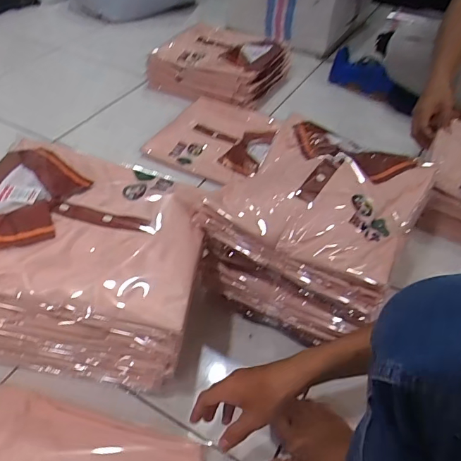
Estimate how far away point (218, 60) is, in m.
1.233
